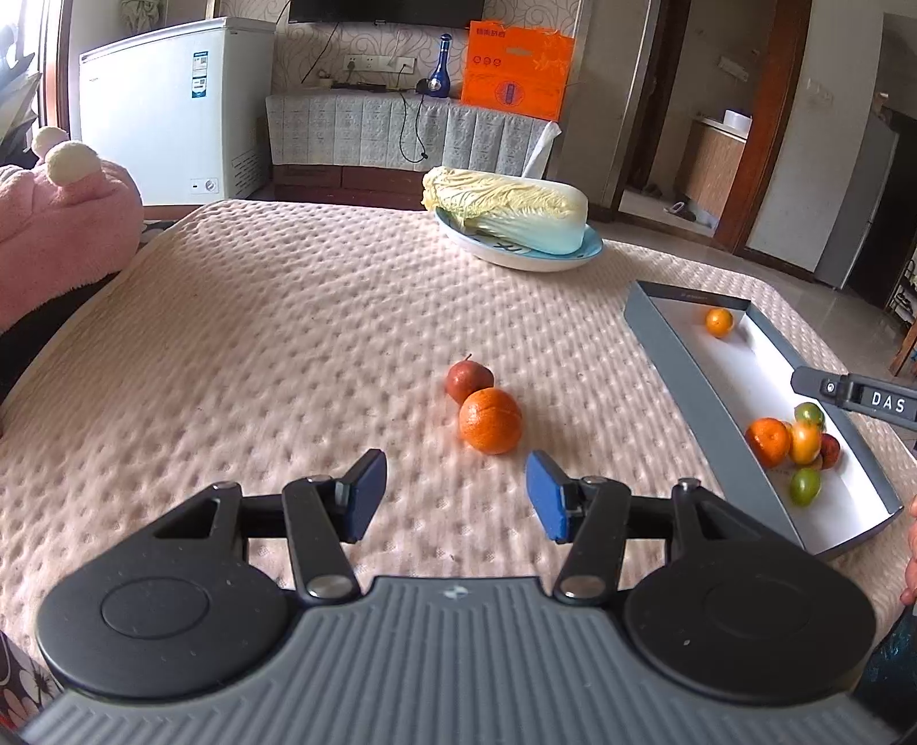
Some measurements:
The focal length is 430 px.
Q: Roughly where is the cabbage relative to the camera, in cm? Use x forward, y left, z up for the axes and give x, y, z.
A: 44.4, -9.4, 15.7
